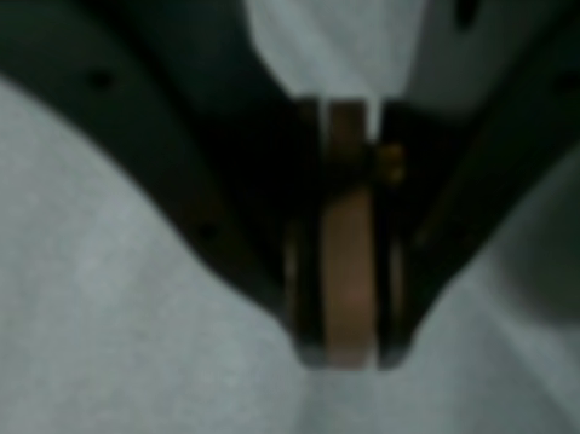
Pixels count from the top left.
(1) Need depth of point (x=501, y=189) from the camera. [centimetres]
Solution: 6.8 cm.
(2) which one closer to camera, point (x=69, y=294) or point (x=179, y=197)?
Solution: Point (x=179, y=197).
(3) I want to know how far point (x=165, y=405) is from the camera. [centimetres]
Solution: 16.0 cm.
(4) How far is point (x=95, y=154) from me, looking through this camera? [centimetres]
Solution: 16.3 cm.
